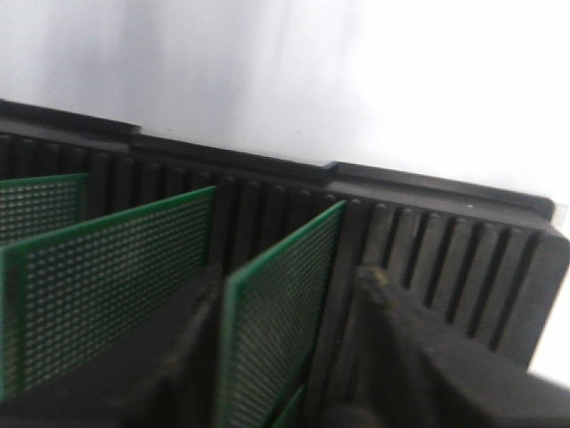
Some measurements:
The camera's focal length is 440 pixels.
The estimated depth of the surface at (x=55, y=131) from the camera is 16 cm.
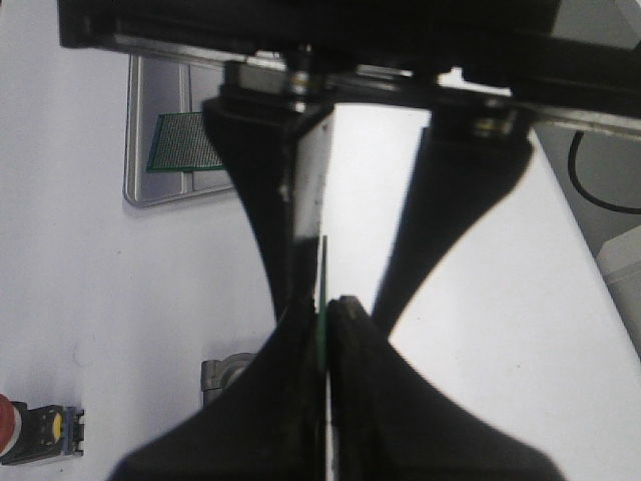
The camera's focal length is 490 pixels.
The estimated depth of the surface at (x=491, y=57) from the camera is 10 cm.
